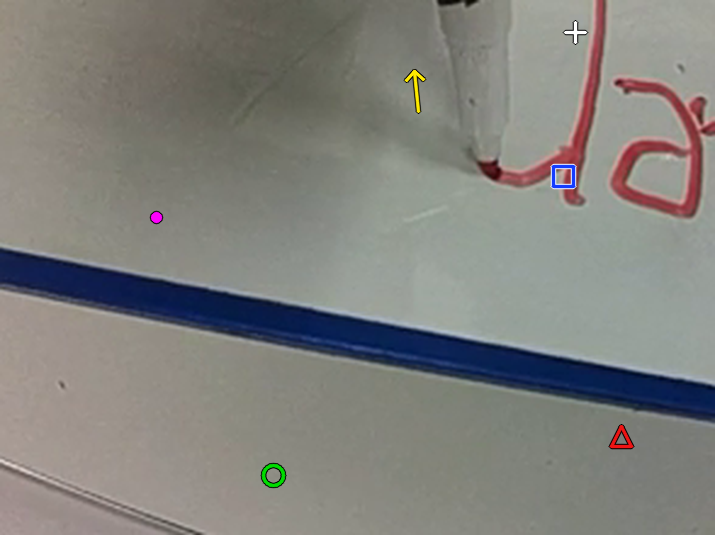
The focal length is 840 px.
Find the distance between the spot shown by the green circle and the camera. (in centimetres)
about 49.3 cm

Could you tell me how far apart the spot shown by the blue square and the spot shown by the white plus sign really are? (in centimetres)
about 3.2 cm

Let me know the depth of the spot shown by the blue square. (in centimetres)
about 14.5 cm

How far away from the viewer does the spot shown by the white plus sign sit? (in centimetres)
about 15.6 cm

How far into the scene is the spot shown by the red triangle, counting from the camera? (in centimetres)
about 44.7 cm

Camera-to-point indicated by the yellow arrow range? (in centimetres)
about 14.8 cm

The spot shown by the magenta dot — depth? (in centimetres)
about 13.3 cm

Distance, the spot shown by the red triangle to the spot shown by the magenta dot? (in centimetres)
about 37.6 cm

